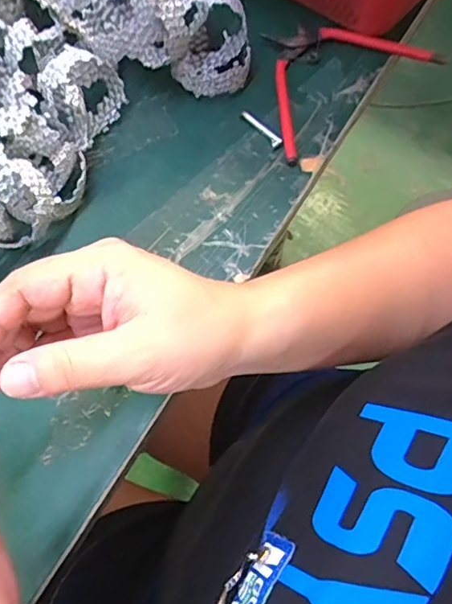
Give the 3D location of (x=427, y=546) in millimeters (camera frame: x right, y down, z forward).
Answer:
(69, 84, 176)

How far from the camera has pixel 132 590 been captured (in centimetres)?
46.9

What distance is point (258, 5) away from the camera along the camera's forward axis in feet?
1.54

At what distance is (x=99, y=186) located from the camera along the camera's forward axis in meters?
0.40

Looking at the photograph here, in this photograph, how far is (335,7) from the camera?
0.43m

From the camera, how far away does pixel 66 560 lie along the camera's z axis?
299 millimetres

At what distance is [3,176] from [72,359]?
0.18 metres

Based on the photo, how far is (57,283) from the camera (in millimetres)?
212

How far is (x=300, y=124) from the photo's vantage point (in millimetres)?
410

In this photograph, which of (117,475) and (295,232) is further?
(295,232)

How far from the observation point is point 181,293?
0.22 m

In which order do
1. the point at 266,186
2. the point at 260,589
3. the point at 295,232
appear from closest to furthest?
the point at 260,589 < the point at 266,186 < the point at 295,232

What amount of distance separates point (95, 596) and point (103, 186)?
1.163 ft

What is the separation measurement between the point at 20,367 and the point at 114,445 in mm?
130

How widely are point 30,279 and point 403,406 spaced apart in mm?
163

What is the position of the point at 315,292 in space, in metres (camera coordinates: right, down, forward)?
(0.044, -0.005, 0.256)

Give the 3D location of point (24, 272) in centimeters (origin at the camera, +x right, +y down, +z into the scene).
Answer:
(-8.3, -1.2, 21.5)

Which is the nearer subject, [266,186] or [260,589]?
[260,589]

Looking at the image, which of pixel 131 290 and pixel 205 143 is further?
pixel 205 143

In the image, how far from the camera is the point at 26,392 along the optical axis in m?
0.21

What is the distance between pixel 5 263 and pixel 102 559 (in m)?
0.29

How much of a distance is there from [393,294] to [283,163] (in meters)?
0.16

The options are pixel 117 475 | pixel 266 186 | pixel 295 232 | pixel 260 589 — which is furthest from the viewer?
pixel 295 232
